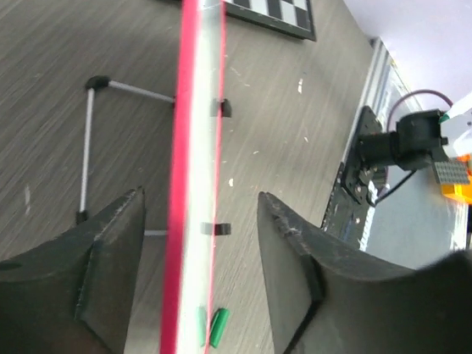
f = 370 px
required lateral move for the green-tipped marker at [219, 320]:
right
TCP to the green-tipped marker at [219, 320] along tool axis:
4 cm
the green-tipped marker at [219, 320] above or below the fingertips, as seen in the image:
below
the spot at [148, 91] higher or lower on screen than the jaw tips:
higher
